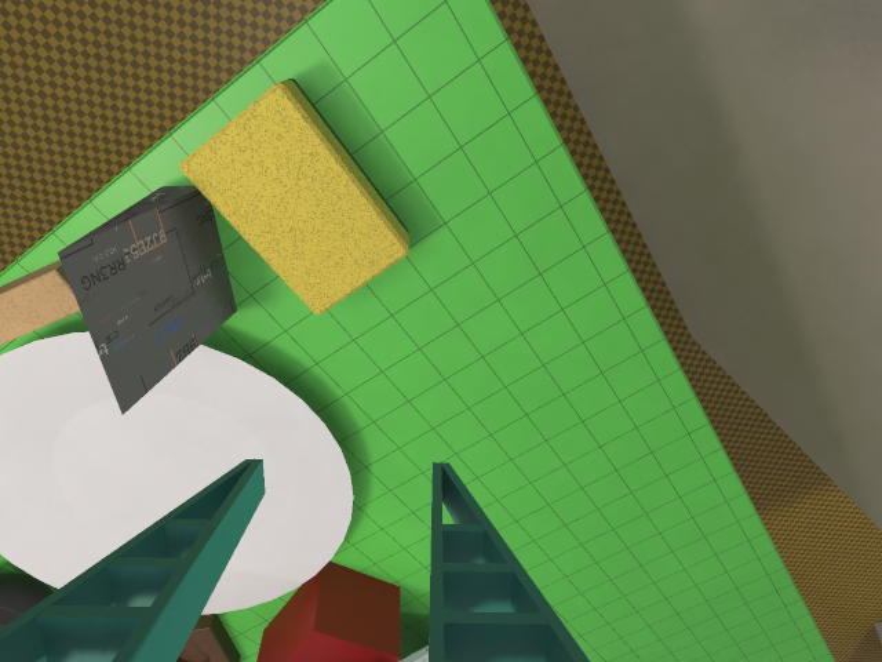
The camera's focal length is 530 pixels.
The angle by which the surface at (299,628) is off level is 90 degrees.
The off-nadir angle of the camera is 29 degrees.
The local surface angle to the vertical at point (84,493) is 90 degrees.
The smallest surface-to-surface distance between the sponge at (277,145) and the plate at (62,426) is 5 centimetres.
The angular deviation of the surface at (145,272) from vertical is 14 degrees.
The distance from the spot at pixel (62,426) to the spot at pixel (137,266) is 17 centimetres.
